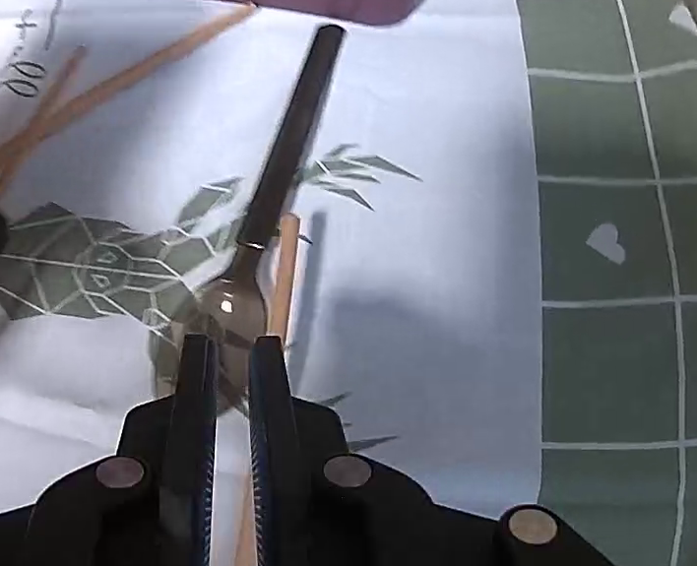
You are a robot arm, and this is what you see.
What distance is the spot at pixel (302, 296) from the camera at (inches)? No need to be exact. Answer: 8 in.
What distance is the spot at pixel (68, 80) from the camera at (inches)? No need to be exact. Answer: 9 in.
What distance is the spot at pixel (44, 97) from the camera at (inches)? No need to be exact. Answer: 9 in.
